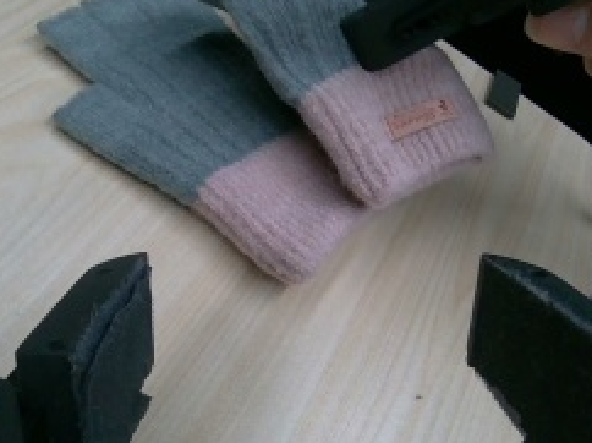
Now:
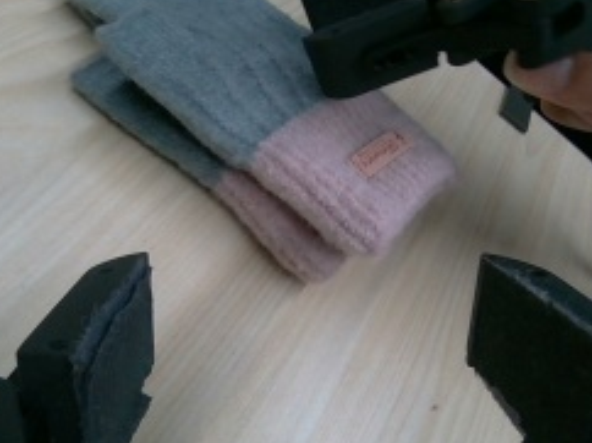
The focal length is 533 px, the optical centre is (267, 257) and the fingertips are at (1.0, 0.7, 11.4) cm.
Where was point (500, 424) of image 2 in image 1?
[487, 412]
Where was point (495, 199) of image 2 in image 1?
[485, 181]
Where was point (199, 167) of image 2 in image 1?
[178, 187]
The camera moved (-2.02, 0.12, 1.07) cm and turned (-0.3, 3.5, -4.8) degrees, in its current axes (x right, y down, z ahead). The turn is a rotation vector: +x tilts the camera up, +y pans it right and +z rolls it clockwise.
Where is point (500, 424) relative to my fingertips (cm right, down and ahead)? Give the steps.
Match in image 1: (487, 412)
Lens distortion: small
Corrected for the turn = (487, 412) rotated by (0.3, -3.5, 4.8) degrees = (436, 422)
Shift in x = 436 - 500 = -64 px
Pixels from centre = 436 - 267 = 169 px
Depth = (focal length * move right - pixels from centre * move ahead) / shift = (533 * (-2.02) - 169 * 1.07) / (-64) = (-1076.66 - 180.83) / (-64) = -1257.49 / (-64) = 19.6 cm
Right of the camera = (x - centre x) * depth / focal length = (500 - 267) * 19.6 / 533 = 8.6 cm
Down from the camera = (y - centre y) * depth / focal length = (424 - 257) * 19.6 / 533 = 6.1 cm
From the fingertips = (right, down, depth) - fingertips = (8.6, 6.1, 19.6) - (1.0, 0.7, 11.4) = (7.6, 5.4, 8.2) cm
Between the fingers? no
